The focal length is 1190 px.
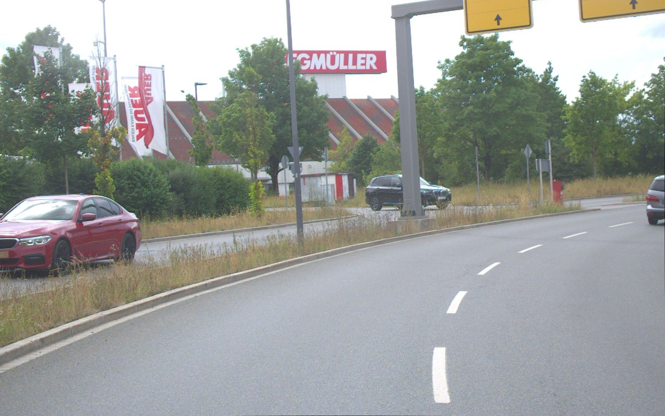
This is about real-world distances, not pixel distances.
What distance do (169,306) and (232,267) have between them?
4.89 m

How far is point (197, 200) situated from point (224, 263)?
30.7 meters

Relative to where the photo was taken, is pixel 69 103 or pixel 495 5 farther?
pixel 69 103

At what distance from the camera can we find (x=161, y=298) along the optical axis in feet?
50.3

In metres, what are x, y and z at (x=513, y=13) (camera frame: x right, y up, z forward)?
(5.20, 5.36, 33.61)

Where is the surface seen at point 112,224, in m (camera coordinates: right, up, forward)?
(-4.29, -0.41, 23.37)

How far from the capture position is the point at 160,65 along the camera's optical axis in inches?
2181

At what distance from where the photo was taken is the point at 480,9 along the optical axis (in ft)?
112

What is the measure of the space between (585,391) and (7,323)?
20.3 feet

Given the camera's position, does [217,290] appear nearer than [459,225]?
Yes

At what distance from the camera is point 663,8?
31.9m

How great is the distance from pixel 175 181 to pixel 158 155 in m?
3.50

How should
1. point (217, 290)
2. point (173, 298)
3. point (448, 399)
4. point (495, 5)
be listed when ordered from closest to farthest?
point (448, 399), point (173, 298), point (217, 290), point (495, 5)

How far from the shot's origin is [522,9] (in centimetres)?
3350

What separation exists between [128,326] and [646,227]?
26087 millimetres

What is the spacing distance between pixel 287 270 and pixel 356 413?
13.2m

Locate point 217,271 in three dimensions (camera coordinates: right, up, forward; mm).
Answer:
(-1893, -1124, 19872)

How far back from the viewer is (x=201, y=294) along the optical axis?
16803 millimetres

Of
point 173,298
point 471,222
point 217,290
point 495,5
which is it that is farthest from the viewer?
point 471,222

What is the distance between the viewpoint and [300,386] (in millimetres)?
9208

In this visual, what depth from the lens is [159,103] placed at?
181 ft

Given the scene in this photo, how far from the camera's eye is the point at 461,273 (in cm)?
2033

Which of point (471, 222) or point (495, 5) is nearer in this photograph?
point (495, 5)
